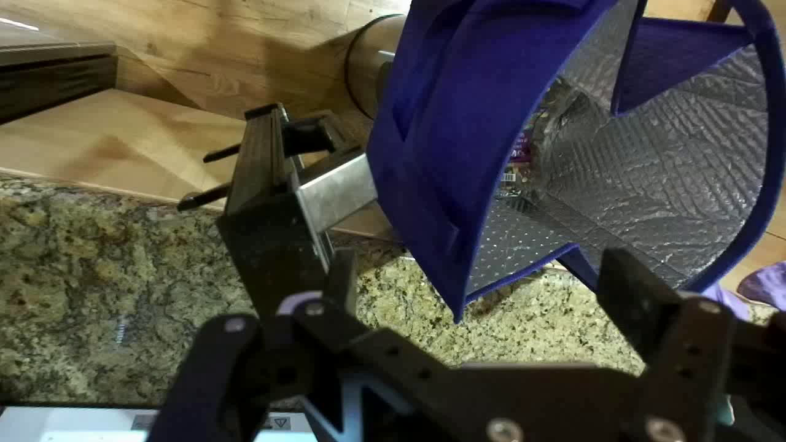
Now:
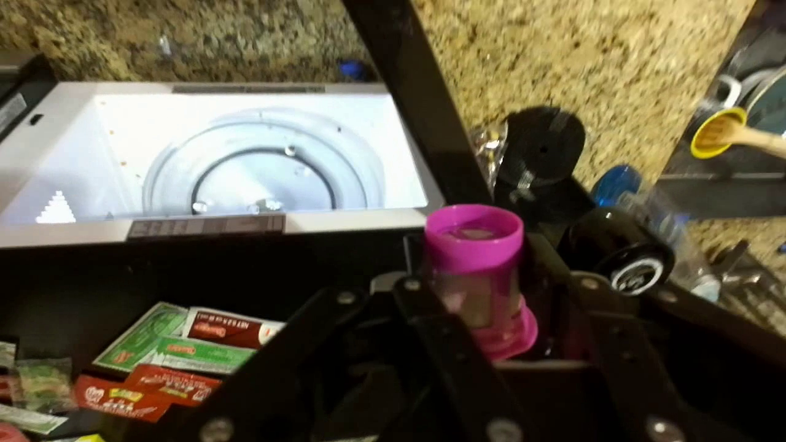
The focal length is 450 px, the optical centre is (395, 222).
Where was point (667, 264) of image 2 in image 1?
out of view
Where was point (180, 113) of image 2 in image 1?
out of view
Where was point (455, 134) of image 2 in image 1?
out of view
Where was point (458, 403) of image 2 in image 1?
on the gripper
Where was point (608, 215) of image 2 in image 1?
out of view
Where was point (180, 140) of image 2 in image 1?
out of view
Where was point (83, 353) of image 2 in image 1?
out of view
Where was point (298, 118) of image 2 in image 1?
out of view
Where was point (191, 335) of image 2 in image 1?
out of view
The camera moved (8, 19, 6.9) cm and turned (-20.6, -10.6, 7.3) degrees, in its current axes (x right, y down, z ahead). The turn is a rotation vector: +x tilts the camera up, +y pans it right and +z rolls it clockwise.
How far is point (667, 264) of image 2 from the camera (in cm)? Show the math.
Match in image 1: out of view, so can't triangulate
Depth by eye ≈ 44.6 cm
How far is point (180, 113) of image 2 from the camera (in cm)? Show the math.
Match in image 1: out of view, so can't triangulate
Depth by eye ≈ 48.6 cm
